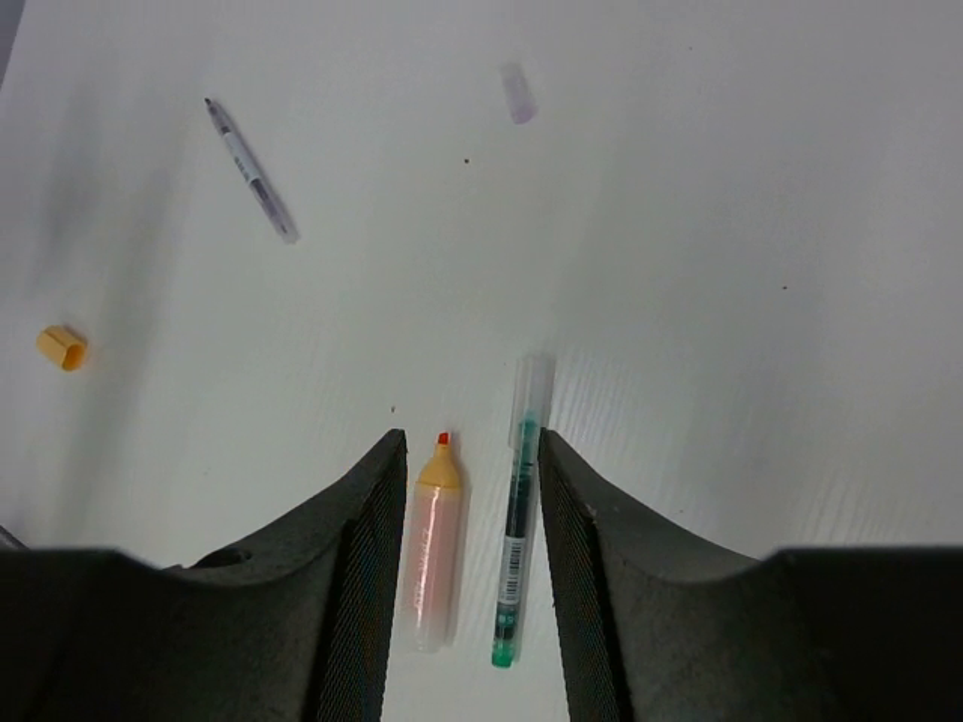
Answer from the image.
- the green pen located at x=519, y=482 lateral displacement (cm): right 2
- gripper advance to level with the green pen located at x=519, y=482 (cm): 5
